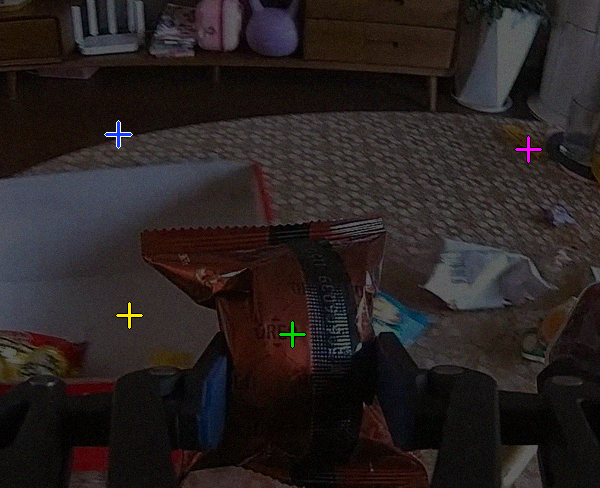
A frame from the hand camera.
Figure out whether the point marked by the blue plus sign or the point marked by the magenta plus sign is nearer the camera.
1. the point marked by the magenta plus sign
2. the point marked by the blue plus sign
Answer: 1.
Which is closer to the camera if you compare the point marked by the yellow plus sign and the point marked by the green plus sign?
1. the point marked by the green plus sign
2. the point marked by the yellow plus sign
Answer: 1.
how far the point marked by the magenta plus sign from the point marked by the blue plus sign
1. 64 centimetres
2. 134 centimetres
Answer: 2.
